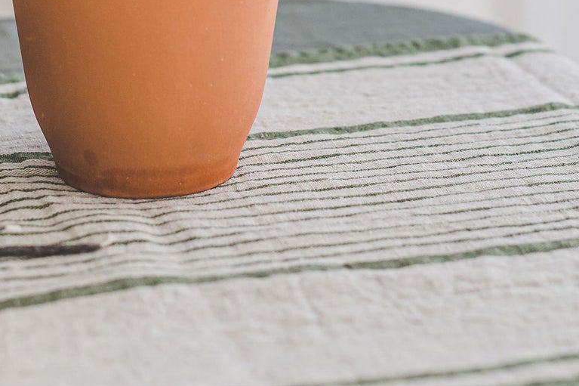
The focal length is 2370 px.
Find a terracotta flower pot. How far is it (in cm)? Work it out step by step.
Pixel: (146, 58)
Opposite edges: (16, 20), (261, 92)
Apparent size = sqrt((261 - 16)^2 + (92 - 20)^2) = 255 px
Real size: about 11.0 cm
Distance = focal length * real size / apparent size = 2370 * 11.0 / 255 = 102.2 cm
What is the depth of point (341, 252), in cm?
97.5
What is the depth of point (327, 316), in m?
0.92
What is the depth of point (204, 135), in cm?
102.7
